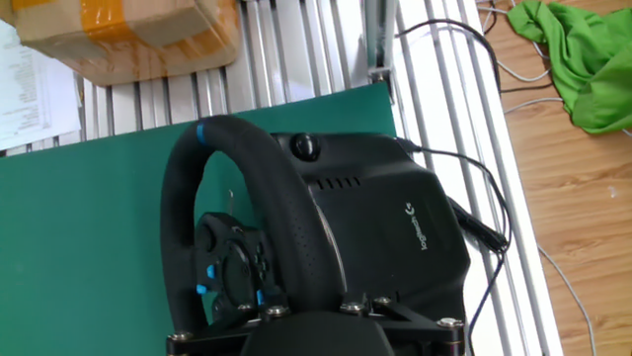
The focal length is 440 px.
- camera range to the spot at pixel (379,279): 38 cm
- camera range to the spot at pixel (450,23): 56 cm
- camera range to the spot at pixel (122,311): 55 cm
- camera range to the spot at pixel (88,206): 57 cm
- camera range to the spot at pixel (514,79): 141 cm
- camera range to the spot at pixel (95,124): 60 cm
